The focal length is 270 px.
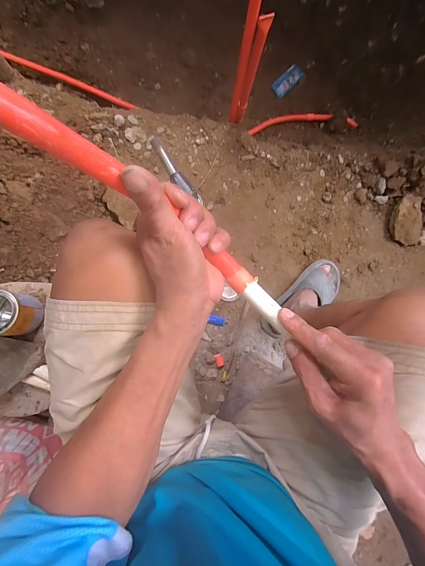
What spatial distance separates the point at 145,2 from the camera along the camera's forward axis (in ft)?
3.131

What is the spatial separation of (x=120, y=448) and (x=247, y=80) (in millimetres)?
785

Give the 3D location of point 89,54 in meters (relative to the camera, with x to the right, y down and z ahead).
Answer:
(-0.462, -0.857, 1.015)

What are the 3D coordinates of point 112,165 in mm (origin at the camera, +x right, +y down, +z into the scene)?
(-71, -84, 193)

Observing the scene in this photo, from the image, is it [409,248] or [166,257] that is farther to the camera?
[409,248]

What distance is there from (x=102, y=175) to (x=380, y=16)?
48.04 inches

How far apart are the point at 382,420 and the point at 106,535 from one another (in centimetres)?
25.6

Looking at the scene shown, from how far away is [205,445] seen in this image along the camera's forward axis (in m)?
0.376

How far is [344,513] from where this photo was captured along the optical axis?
328mm

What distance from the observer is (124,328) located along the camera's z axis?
10.17 inches

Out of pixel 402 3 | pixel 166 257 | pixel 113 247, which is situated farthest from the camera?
pixel 402 3

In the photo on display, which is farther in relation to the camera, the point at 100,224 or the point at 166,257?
the point at 100,224

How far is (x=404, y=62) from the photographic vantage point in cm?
91.0

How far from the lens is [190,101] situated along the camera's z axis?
1.033 m

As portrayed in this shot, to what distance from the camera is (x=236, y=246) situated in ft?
2.571

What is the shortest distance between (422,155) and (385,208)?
7.45 inches

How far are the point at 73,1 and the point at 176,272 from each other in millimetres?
1306

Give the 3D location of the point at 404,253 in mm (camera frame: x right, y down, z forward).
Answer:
(624, -94, 879)

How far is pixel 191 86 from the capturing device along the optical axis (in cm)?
102.9

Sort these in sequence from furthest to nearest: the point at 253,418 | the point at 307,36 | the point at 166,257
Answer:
the point at 307,36, the point at 253,418, the point at 166,257

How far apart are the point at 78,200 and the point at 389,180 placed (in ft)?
3.041

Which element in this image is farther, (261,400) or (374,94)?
(374,94)

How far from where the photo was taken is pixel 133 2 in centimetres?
95.5
